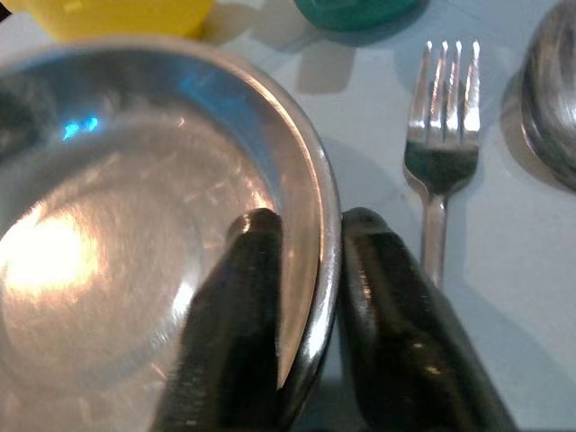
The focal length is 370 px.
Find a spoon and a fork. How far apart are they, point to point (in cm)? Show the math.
Spoon: at (549, 76), depth ≈ 11.6 cm
Fork: at (441, 155), depth ≈ 11.7 cm
Gap across the image ≈ 4.2 cm
Depth gap = 11.7 - 11.6 = 0.1 cm
Total distance = sqrt(gap across the image^2 + depth gap^2) = sqrt(4.2^2 + 0.1^2) = 4.2 cm
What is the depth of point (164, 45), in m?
0.129
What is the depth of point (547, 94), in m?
0.113
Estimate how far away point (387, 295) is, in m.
0.064
